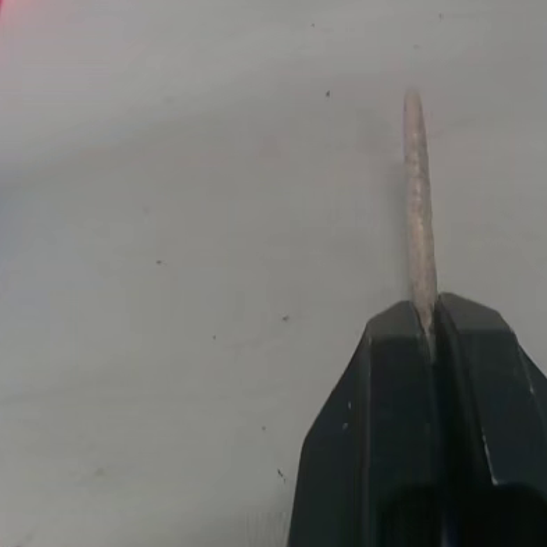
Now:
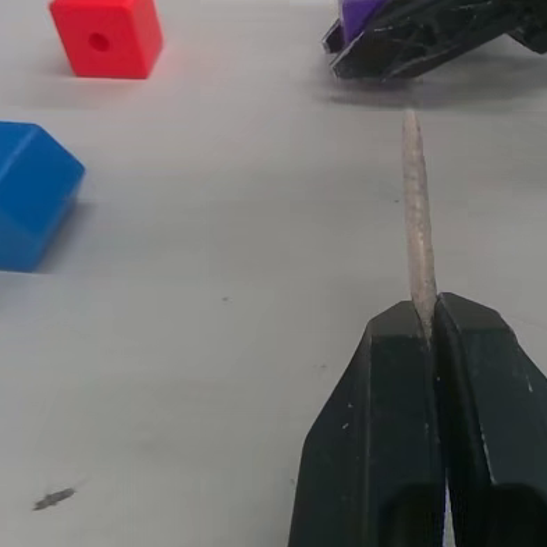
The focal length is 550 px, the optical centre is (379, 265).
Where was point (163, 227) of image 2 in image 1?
[59, 194]
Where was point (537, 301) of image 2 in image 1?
[535, 174]
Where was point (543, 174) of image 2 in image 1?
[505, 22]
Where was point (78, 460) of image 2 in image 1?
[16, 511]
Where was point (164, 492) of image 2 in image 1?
[134, 523]
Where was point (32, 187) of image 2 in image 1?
out of view
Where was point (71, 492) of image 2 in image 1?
out of view
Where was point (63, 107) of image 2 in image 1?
out of view
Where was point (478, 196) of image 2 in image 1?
[434, 66]
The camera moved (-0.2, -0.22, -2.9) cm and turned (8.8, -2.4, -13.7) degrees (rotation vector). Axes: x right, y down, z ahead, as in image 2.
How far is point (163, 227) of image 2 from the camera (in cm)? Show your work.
Same point in image 1: (59, 194)
Lens distortion: small
Without the rotation = (59, 194) rotated by (-8.8, 2.4, 13.7) degrees = (109, 211)
Disparity in x = 109 - 163 = -54 px
Pixels from centre = 109 - 379 = -270 px
Depth = (focal length × move right - pixels from centre × move ahead) / disparity = (550 × (-0.2) - (-270) × (-2.9)) / (-54) = (-110 - 783) / (-54) = -893 / (-54) = 16.5 cm
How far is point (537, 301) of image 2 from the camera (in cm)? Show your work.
Same point in image 1: (535, 174)
Lens distortion: small
Without the rotation = (535, 174) rotated by (-8.8, 2.4, 13.7) degrees = (566, 300)
Disparity in x = 566 - 537 = 29 px
Pixels from centre = 566 - 379 = 187 px
Depth = (focal length × move right - pixels from centre × move ahead) / disparity = (550 × (-0.2) - 187 × (-2.9)) / 29 = (-110 - (-542.3)) / 29 = 432.3 / 29 = 14.9 cm
